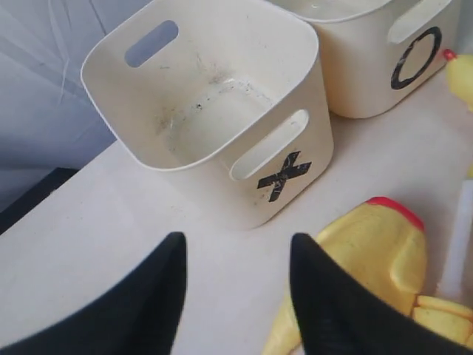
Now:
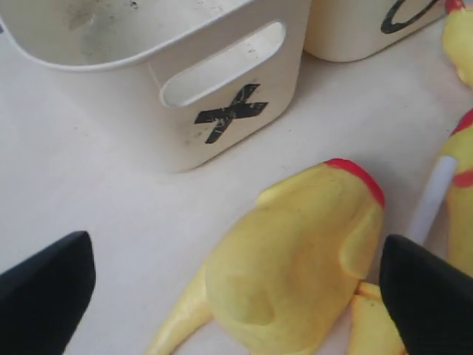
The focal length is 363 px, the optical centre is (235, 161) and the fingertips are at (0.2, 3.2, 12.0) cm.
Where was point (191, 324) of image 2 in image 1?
[284, 347]
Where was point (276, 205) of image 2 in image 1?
[330, 241]
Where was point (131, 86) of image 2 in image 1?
[209, 173]
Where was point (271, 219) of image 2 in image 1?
[327, 251]
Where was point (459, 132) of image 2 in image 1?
out of view
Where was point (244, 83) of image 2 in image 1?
[288, 153]
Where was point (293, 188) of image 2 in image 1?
[341, 225]
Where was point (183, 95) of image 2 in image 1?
[246, 171]
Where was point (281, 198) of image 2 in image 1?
[334, 235]
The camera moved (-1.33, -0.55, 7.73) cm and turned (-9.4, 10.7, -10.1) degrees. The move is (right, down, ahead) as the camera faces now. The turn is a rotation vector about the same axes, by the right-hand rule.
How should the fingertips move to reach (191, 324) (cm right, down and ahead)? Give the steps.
Match in image 1: (284, 347)
Lens distortion: small
Without the rotation = (284, 347) rotated by (9.4, -10.7, 10.1) degrees = (189, 277)
Shift in y = 277 - 324 = -47 px
Pixels from centre = 277 - 161 = 116 px
Depth = (focal length * move down - pixels from centre * move ahead) / shift = (363 * (-0.55) - 116 * 7.73) / (-47) = (-199.65 - 896.68) / (-47) = -1096.33 / (-47) = 23.3 cm
Right of the camera = (x - centre x) * depth / focal length = (191 - 235) * 23.3 / 363 = -2.8 cm
Down from the camera = (y - centre y) * depth / focal length = (324 - 161) * 23.3 / 363 = 10.5 cm
From the fingertips = (right, down, depth) - fingertips = (-2.8, 10.5, 23.3) - (0.2, 3.2, 12.0) = (-3.0, 7.3, 11.3) cm
Would closing now pinch that exact spot? no
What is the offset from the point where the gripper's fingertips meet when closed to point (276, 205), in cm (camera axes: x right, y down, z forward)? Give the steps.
Match in image 1: (330, 241)
Lens distortion: small
Without the rotation = (330, 241) rotated by (9.4, -10.7, 10.1) degrees = (249, 188)
Shift in x = 249 - 276 = -27 px
Pixels from centre = 249 - 235 = 14 px
Depth = (focal length * move right - pixels from centre * move ahead) / shift = (363 * (-1.33) - 14 * 7.73) / (-27) = (-482.79 - 108.22) / (-27) = -591.01 / (-27) = 21.9 cm
Right of the camera = (x - centre x) * depth / focal length = (276 - 235) * 21.9 / 363 = 2.5 cm
Down from the camera = (y - centre y) * depth / focal length = (205 - 161) * 21.9 / 363 = 2.7 cm
From the fingertips = (right, down, depth) - fingertips = (2.5, 2.7, 21.9) - (0.2, 3.2, 12.0) = (2.3, -0.5, 9.9) cm
Would closing now pinch that exact spot? no
